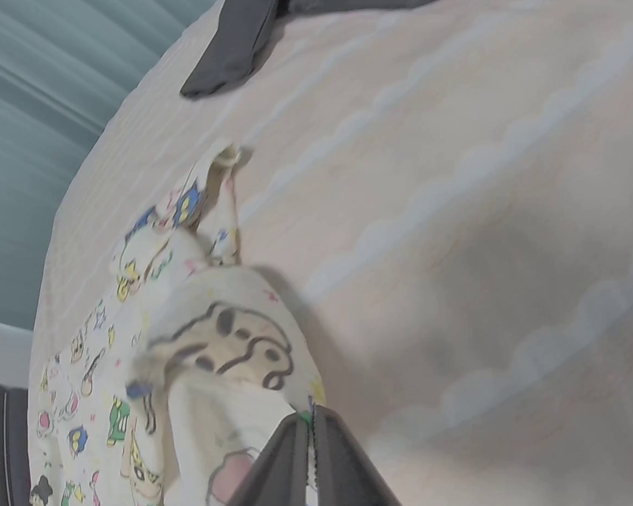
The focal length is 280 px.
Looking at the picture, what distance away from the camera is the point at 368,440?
102mm

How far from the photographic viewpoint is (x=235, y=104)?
0.862ft

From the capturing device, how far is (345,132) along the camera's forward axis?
6.56 inches

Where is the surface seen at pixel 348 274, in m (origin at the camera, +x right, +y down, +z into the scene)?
(0.015, 0.010, 0.133)

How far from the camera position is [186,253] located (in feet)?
0.539

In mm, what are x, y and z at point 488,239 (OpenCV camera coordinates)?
(70, -6, 105)

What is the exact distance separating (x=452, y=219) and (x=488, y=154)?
3.7 centimetres

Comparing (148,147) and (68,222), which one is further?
(68,222)

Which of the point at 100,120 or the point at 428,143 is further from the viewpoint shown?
the point at 100,120

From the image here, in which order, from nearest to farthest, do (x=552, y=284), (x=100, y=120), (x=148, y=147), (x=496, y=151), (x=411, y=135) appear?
(x=552, y=284) < (x=496, y=151) < (x=411, y=135) < (x=148, y=147) < (x=100, y=120)

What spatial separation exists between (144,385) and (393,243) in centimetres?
12.5

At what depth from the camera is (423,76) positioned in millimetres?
151

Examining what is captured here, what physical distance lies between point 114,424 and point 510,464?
280 millimetres

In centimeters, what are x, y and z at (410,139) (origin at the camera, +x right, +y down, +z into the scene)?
(5.0, -6.0, 14.0)

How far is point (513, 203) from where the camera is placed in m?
0.104

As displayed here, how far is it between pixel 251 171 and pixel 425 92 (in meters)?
0.129

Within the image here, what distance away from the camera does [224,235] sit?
0.632ft

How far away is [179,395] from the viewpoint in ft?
0.320

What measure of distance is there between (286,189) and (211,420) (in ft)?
0.442

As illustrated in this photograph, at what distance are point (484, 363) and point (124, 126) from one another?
33.04 inches

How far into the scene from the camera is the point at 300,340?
115 millimetres

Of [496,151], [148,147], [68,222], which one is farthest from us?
[68,222]

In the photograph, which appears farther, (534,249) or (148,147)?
(148,147)
